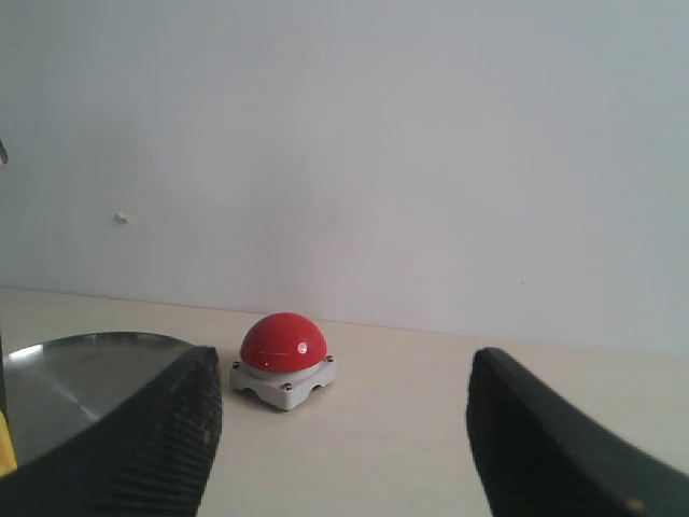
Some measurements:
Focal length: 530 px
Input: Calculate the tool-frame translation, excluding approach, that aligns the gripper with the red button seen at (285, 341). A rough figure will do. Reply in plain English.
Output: The alignment correction needed for the red button seen at (285, 341) in the gripper's own frame is 2 in left and 8 in down.
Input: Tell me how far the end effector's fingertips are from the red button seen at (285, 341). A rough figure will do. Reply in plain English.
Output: The separation between the fingertips and the red button seen at (285, 341) measures 16 in.
